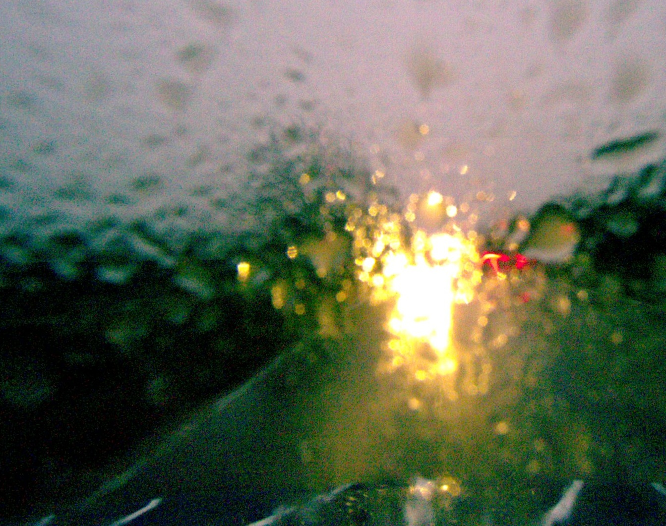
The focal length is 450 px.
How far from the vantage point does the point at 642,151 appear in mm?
18906

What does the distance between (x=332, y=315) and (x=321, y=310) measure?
6.19 ft

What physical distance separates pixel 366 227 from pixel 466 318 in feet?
125

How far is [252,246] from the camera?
22.2m

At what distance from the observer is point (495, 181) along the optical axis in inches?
94.4

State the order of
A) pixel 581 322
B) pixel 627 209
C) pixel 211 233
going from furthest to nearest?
pixel 627 209
pixel 211 233
pixel 581 322

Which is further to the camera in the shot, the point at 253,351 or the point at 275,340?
the point at 275,340

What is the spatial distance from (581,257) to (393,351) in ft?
83.1

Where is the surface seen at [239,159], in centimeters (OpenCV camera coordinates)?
(-358, -418, 1945)

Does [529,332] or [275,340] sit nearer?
[529,332]

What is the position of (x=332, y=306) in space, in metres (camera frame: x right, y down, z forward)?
(0.09, 1.50, 16.00)

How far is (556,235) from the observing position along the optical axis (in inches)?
1364

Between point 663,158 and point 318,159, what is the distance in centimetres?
1832

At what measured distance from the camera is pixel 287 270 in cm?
2185

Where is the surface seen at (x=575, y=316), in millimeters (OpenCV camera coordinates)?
(5572, 1253, 9540)

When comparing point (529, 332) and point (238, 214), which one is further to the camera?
point (238, 214)

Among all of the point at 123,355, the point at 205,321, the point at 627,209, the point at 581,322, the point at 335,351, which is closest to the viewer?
the point at 335,351

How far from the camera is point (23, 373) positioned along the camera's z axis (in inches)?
300

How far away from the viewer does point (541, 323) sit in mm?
9162

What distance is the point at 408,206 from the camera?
159 ft

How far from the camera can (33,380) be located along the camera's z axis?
8.86 m

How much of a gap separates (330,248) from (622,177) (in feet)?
71.0

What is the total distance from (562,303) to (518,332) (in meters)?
4.49
